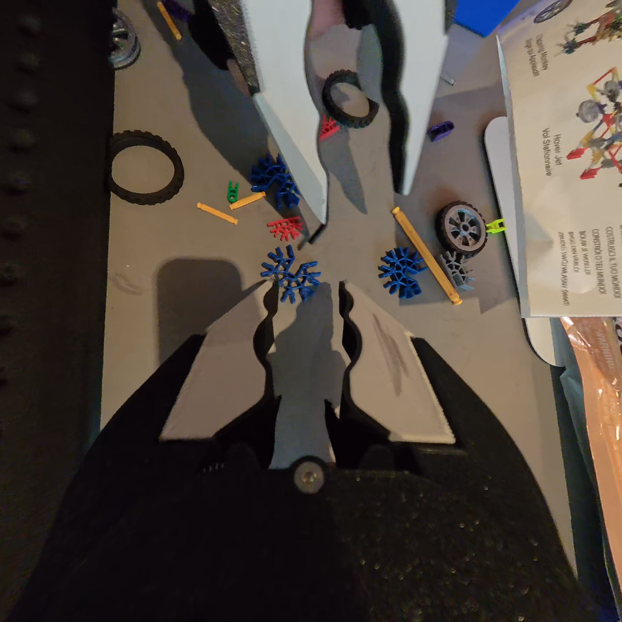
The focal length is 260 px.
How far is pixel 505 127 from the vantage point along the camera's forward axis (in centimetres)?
23.7

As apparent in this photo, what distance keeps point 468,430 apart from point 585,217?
0.11m

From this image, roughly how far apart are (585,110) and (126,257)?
0.23 m

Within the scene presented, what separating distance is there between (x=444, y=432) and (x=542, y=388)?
0.21m

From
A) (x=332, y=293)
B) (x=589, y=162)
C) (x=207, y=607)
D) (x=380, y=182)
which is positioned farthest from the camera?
(x=380, y=182)

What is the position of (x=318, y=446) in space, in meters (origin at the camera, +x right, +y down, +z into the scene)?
(0.005, 0.084, 0.160)

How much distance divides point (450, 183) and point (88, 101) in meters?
0.25

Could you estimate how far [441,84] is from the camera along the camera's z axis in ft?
0.76

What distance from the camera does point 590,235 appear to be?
104 millimetres

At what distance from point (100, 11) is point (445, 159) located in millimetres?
251

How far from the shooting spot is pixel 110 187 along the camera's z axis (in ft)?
0.49

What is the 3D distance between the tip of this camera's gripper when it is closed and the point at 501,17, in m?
0.32

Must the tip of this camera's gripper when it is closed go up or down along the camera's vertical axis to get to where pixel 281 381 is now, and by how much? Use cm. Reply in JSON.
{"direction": "down", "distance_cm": 5.8}

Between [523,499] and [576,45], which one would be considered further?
[576,45]

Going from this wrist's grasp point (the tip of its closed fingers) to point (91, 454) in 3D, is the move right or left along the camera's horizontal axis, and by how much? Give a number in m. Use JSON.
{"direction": "left", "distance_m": 0.050}

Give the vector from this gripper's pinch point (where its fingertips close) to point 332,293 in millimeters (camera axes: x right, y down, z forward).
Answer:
(14, 3, 26)

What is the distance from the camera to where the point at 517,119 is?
11.7 cm

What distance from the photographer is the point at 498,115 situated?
24.4 centimetres

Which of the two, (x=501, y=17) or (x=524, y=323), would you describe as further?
(x=501, y=17)

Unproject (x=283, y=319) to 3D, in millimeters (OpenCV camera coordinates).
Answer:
(-17, 6, 167)

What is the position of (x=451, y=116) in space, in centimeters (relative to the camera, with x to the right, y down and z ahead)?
(12.4, -17.1, 23.0)

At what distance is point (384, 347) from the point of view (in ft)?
0.29

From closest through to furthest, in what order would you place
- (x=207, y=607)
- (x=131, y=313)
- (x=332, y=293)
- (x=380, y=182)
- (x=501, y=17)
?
(x=207, y=607)
(x=131, y=313)
(x=332, y=293)
(x=380, y=182)
(x=501, y=17)

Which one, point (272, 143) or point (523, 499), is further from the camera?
point (272, 143)

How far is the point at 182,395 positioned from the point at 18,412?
98 millimetres

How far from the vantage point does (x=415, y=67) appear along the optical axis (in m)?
0.11

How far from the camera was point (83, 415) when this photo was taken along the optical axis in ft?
0.41
